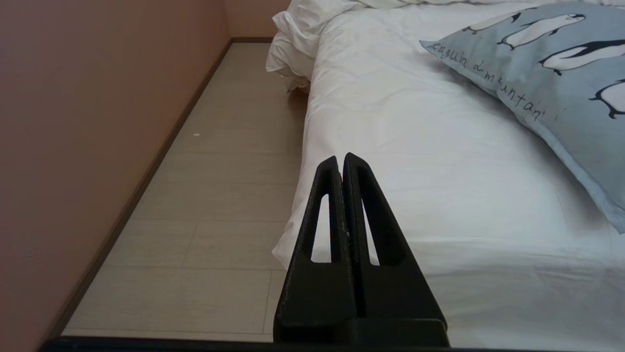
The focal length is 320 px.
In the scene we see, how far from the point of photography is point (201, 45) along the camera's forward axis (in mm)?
1889

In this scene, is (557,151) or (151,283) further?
(151,283)

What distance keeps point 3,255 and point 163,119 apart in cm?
85.5

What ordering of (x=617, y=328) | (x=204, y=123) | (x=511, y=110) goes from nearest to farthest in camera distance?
(x=617, y=328)
(x=511, y=110)
(x=204, y=123)

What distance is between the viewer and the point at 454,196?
461mm

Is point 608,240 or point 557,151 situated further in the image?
point 557,151

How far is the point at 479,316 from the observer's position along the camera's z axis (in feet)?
1.62

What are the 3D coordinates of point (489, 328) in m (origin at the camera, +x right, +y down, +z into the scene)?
(0.284, 0.237, 0.499)

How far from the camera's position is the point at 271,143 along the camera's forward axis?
1520 millimetres

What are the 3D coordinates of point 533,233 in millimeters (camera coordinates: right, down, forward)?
(300, 73, 424)

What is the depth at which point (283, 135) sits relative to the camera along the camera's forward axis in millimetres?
1565

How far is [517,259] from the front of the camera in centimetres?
42.5

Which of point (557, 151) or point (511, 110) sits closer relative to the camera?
point (557, 151)

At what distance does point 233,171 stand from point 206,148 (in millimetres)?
227

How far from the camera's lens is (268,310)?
36.86 inches

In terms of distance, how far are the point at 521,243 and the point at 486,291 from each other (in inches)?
3.67

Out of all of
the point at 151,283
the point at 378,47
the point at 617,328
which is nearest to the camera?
the point at 617,328

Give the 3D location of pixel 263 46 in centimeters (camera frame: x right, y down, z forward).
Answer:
(-37.0, -101.5, 239.0)

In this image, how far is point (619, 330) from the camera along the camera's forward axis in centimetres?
46.1

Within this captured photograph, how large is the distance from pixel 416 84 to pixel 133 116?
1074mm

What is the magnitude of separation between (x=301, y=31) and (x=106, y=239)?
1.00 m

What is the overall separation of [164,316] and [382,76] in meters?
0.90

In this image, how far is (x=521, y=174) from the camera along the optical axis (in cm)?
48.4
